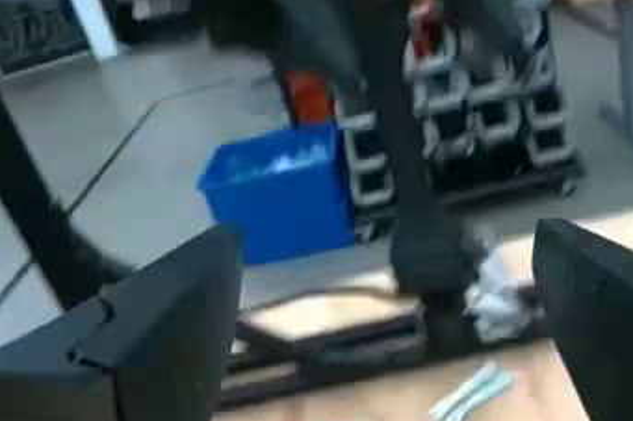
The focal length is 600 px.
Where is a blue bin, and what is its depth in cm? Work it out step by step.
Pixel: (284, 208)
Edge pixels: (213, 209), (342, 182)
Size in pixels = √((342 − 213)² + (209 − 182)²) = 132 px
Actual size ≈ 51.7 cm
Distance from the camera = focal length × actual size / size in pixels = 600 × 51.7 / 132 = 235.0 cm
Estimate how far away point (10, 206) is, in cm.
55.8
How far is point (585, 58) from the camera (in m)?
3.484
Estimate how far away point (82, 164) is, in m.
4.040
